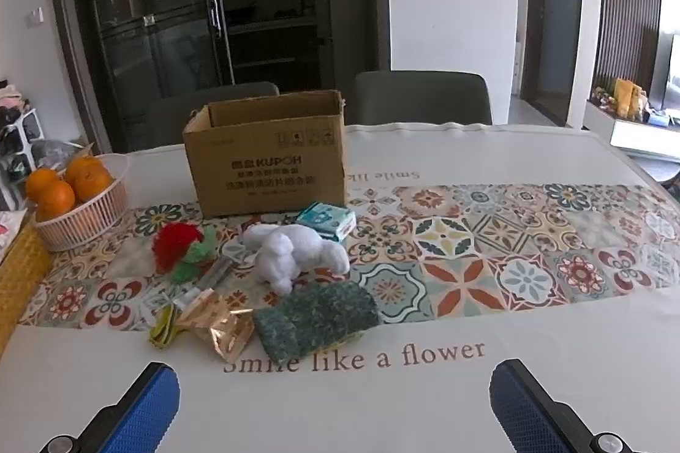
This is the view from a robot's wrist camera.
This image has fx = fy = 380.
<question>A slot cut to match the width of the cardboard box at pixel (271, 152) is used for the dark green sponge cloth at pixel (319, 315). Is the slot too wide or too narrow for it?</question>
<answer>too wide</answer>
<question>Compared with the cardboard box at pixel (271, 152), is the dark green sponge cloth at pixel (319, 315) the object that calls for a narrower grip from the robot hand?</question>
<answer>yes</answer>
